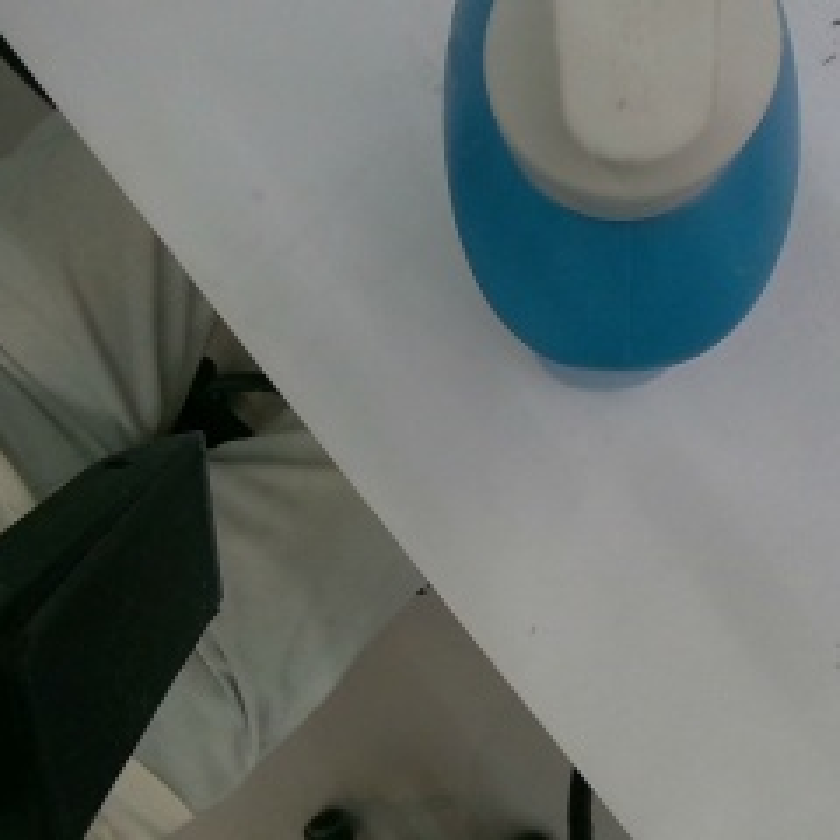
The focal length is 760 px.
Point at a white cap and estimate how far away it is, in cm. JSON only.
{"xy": [631, 82], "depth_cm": 7.5}
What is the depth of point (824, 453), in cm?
26.2
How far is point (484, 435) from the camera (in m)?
0.28
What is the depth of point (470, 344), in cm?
27.5
